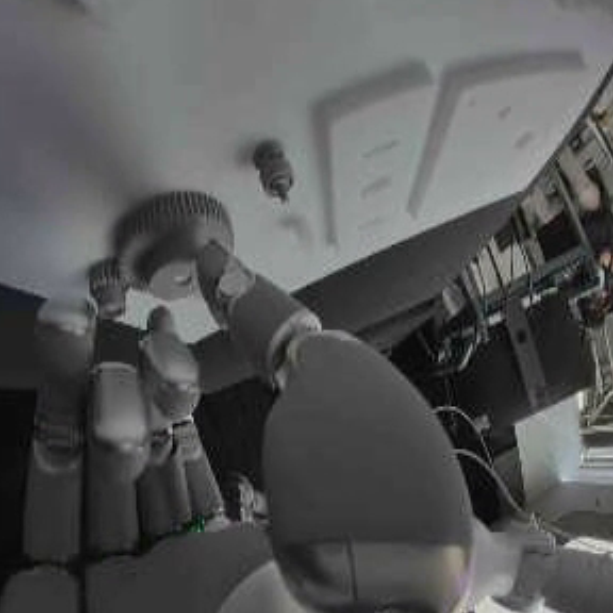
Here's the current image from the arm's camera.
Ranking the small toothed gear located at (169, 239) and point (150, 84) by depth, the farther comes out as the small toothed gear located at (169, 239).
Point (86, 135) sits 69 millimeters from the camera.
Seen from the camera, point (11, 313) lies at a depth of 108 millimeters.
